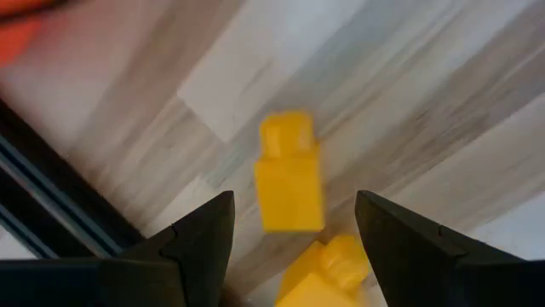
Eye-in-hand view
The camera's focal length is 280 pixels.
Measured end to end, the chunky yellow plastic block at pixel (x=288, y=182) is approximately 61 mm.
The true width of the chunky yellow plastic block at pixel (x=288, y=182) is 31 mm.
